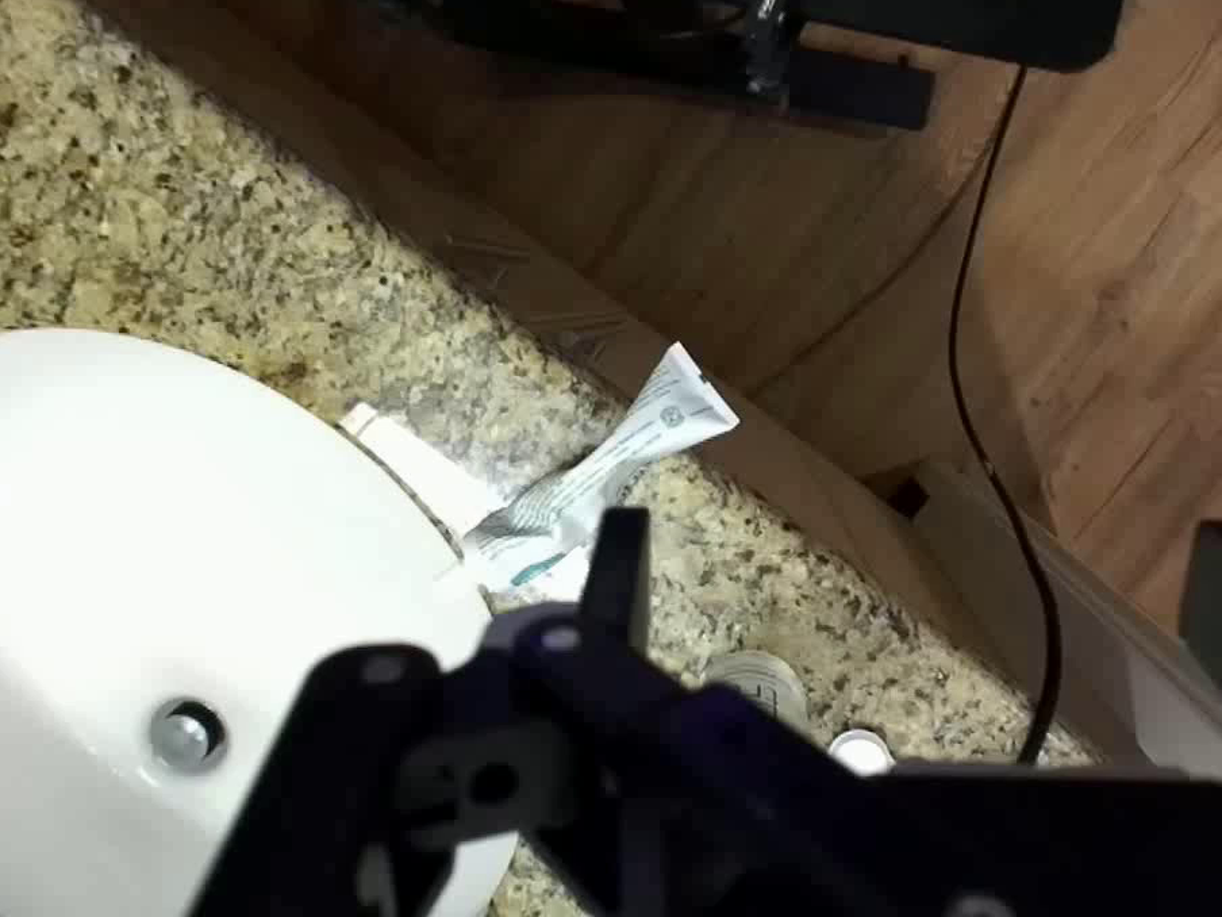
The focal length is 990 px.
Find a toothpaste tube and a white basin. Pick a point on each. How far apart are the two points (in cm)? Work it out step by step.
Toothpaste tube: at (521, 540), depth ≈ 45.4 cm
White basin: at (154, 540), depth ≈ 53.2 cm
Difference in the image plane ≈ 21.4 cm
Depth difference = 53.2 − 45.4 = 7.8 cm
Distance = √(difference in the image plane² + depth difference²) = √(21.4² + 7.8²) = 22.8 cm
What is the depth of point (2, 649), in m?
0.561
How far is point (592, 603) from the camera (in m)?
0.126
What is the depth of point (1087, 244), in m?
1.334
